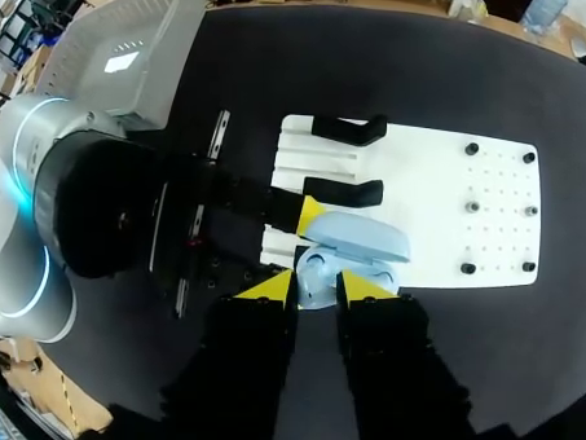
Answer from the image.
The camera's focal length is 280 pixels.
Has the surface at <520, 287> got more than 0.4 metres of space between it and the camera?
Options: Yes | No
No
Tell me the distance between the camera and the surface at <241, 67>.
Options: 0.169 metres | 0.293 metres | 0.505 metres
0.293 metres
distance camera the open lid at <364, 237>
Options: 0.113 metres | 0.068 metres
0.113 metres
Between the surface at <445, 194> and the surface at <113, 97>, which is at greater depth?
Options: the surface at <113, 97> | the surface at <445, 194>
the surface at <113, 97>
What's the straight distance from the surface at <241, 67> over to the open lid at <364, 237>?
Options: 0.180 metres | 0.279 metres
0.279 metres
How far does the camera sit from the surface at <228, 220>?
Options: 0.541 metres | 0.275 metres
0.275 metres
